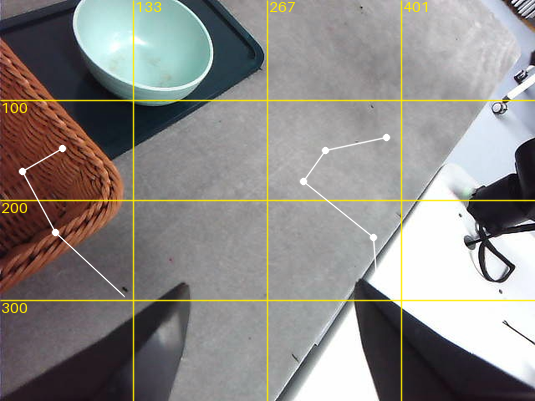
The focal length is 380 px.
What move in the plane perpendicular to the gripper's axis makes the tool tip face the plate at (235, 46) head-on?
The offset is 0.048 m left and 0.085 m up.
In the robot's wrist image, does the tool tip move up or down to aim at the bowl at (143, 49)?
Direction: up.
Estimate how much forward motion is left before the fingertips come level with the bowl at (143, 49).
Estimated 0.323 m.
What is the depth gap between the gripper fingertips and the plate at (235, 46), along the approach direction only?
0.394 m more.
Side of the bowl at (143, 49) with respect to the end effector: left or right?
Left for the bowl at (143, 49).
